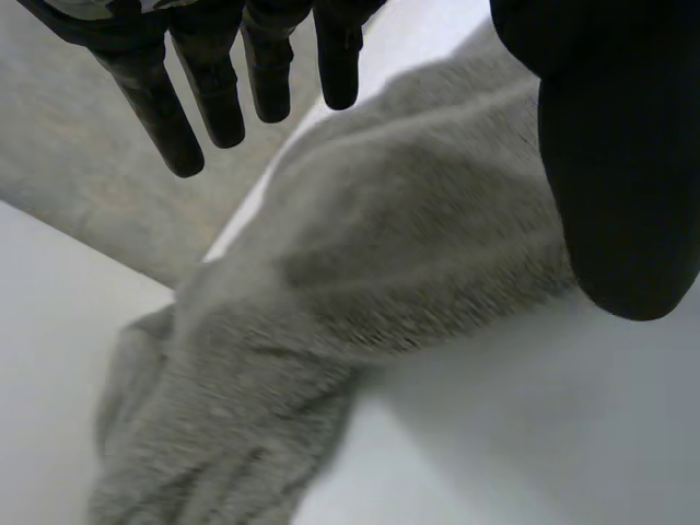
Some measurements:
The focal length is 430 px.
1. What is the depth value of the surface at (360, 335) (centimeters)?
About 14.3 cm.
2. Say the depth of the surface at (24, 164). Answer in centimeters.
About 45.4 cm.
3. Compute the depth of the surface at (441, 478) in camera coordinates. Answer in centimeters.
About 11.8 cm.
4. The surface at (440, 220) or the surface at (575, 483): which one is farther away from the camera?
The surface at (440, 220).
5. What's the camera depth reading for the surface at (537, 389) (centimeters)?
About 11.4 cm.
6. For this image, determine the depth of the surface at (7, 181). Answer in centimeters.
About 45.3 cm.
